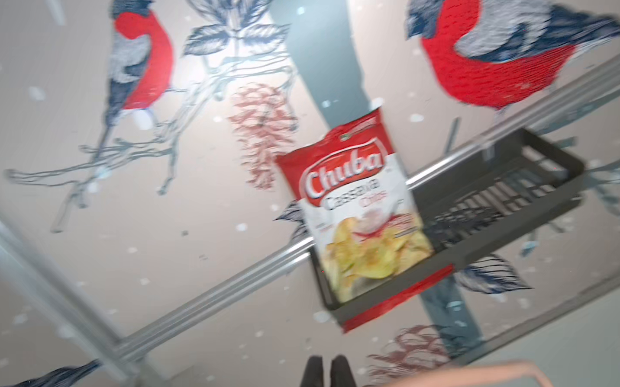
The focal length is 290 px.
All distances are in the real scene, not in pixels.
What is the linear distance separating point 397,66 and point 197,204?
15.92 inches

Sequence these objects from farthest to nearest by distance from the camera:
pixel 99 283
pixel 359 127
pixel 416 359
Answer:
pixel 416 359 → pixel 99 283 → pixel 359 127

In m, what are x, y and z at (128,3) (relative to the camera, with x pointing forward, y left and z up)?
(0.436, 0.255, 0.252)

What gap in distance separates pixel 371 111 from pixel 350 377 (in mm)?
419

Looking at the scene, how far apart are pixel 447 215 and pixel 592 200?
35.8 centimetres

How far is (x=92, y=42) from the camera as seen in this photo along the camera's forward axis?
446 millimetres

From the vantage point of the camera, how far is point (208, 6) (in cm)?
44.5

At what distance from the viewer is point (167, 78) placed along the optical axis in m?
0.467

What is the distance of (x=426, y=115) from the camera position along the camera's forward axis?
502mm

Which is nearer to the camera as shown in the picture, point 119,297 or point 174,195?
point 174,195

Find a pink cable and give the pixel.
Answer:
[429,383]

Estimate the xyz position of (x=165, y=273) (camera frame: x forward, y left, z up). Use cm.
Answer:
(55.0, 26.5, -14.0)

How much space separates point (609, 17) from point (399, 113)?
0.366 metres

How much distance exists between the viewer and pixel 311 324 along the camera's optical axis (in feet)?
2.013

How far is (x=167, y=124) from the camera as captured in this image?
0.485 m

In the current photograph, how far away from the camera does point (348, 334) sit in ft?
2.058

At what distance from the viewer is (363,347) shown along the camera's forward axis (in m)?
0.639

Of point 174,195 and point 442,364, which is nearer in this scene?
point 174,195
